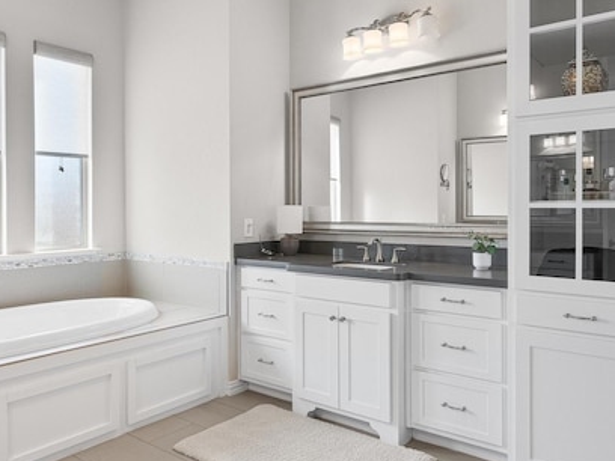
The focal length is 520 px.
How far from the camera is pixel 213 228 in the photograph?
3.48 meters

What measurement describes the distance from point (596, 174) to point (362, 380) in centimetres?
150

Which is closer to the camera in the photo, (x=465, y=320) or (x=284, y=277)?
(x=465, y=320)

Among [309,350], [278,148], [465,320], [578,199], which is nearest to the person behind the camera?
[578,199]

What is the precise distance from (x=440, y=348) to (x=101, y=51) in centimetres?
319

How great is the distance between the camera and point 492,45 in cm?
285

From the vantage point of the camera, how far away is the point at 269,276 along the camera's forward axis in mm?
3304

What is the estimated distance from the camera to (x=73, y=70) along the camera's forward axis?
3746mm

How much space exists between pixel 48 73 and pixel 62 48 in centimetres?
20

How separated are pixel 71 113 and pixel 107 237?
3.07 ft

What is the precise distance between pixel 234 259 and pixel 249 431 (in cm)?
107

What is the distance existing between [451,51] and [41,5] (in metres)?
2.74

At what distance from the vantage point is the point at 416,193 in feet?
10.4

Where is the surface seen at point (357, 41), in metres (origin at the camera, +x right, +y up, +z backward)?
(0.33, 1.23, -3.32)

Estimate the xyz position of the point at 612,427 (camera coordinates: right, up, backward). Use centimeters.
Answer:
(119, -76, -205)

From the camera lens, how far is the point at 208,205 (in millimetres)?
3495

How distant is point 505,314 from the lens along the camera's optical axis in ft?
7.81

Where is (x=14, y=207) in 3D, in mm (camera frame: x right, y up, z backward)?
(-1908, 157, -3452)

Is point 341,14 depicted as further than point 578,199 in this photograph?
Yes

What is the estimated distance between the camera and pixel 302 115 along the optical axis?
3.74m

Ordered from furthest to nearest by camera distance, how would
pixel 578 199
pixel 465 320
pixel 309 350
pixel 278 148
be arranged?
pixel 278 148 > pixel 309 350 > pixel 465 320 > pixel 578 199

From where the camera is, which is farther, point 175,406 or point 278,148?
point 278,148

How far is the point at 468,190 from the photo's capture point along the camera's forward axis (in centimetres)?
296
